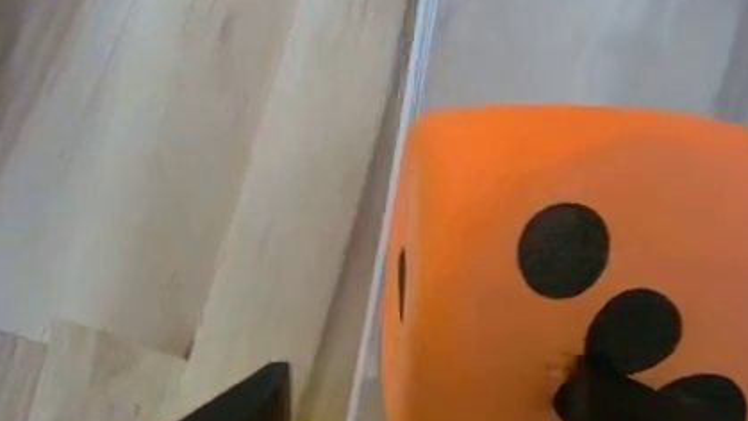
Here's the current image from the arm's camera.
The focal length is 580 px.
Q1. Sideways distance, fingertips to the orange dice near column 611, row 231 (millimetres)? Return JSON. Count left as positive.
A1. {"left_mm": -29}

